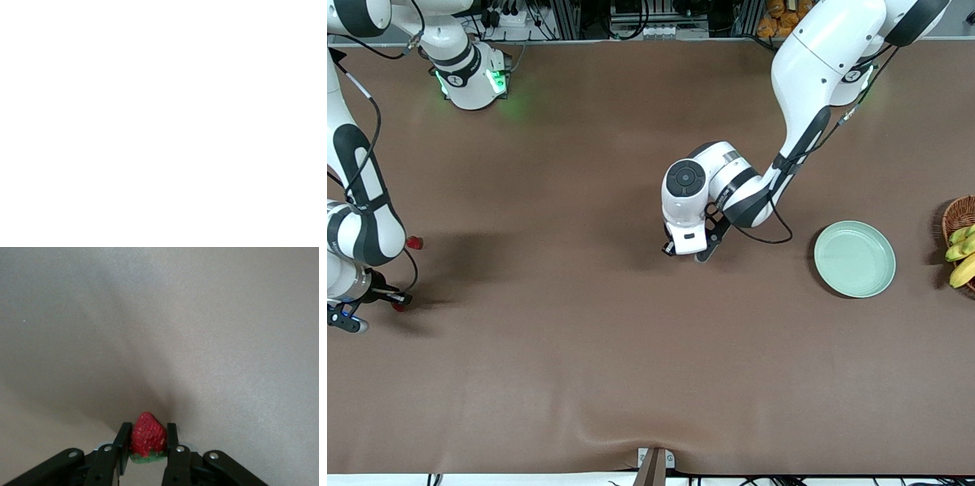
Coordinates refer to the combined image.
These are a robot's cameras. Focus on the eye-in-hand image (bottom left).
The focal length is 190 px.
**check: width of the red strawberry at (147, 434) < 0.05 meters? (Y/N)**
Y.

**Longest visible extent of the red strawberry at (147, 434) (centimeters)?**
3.7 centimeters.

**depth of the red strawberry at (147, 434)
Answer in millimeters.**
137 millimeters.

